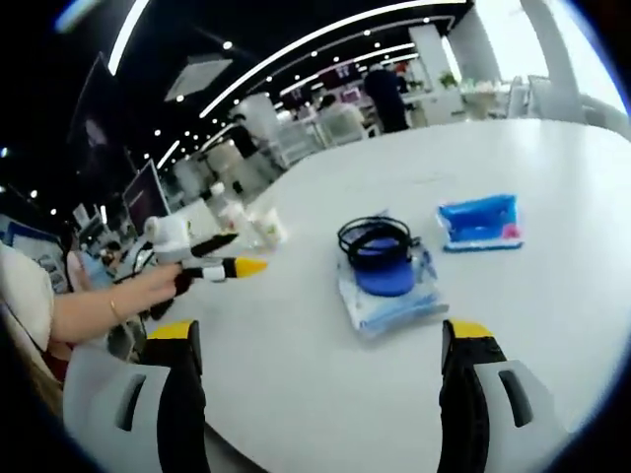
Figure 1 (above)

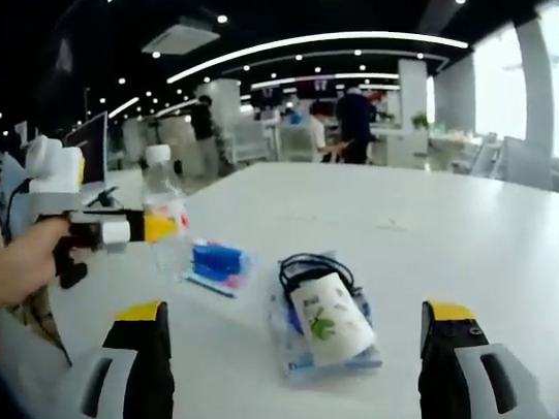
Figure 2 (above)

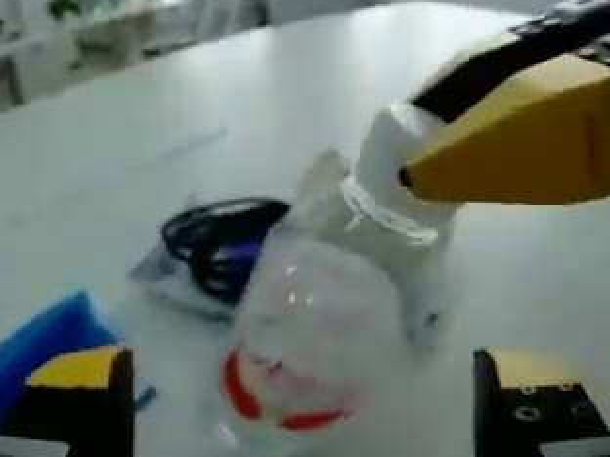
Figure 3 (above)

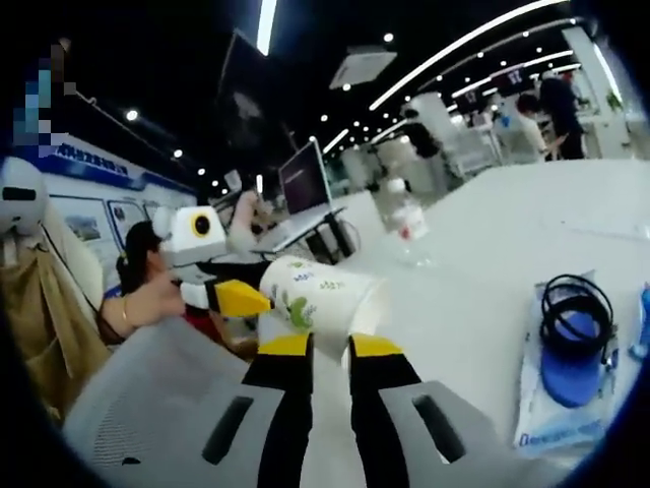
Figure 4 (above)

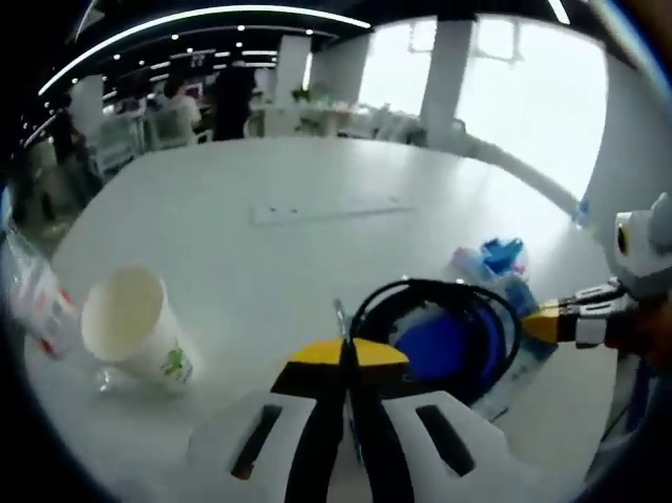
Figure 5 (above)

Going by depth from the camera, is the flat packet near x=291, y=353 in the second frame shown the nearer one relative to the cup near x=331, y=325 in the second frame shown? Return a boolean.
False
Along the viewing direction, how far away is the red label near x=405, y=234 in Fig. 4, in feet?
1.3
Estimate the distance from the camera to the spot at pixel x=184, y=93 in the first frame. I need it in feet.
7.6
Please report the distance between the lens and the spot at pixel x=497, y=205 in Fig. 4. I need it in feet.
1.5
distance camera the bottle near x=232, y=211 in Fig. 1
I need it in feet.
1.5
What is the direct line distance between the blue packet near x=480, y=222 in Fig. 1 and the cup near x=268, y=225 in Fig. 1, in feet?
1.3
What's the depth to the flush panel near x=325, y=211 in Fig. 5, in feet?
1.1
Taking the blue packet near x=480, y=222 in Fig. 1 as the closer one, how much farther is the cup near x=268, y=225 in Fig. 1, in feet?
0.6
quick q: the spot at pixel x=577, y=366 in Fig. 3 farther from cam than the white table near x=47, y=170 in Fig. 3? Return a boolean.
False
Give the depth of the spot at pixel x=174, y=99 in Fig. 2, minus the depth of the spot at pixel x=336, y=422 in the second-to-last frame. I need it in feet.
13.7
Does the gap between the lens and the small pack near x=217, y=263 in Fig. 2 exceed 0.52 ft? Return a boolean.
True
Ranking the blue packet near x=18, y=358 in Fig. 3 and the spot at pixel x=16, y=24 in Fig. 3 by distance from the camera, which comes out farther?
spot at pixel x=16, y=24 in Fig. 3
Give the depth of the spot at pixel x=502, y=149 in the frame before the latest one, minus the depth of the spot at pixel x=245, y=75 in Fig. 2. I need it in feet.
-9.3
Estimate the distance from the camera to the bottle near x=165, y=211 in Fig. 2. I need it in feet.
0.8
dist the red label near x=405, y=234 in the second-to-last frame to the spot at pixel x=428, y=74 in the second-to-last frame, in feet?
17.4
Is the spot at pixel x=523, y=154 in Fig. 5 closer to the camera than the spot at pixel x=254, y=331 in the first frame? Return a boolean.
False
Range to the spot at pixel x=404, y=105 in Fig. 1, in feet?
6.9
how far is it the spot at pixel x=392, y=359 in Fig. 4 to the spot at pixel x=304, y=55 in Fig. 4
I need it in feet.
10.0
